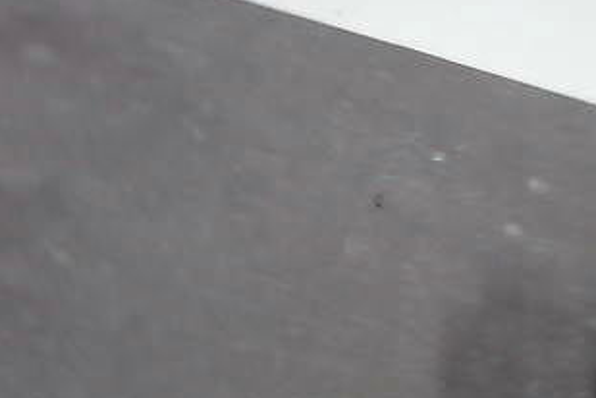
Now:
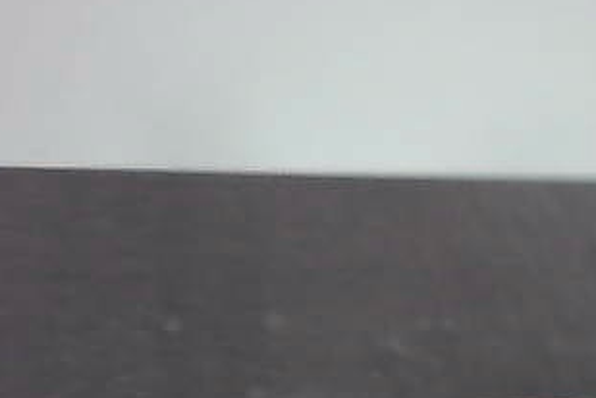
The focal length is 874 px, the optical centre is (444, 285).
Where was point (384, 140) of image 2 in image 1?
out of view
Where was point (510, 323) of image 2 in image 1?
out of view
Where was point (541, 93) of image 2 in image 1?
out of view
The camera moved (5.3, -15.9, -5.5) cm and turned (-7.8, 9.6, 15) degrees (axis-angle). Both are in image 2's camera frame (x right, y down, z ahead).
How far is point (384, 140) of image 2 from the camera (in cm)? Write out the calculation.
Match in image 1: out of view, so can't triangulate
Depth ≈ 75.0 cm
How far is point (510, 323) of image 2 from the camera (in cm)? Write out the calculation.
Match in image 1: out of view, so can't triangulate
Depth ≈ 62.3 cm
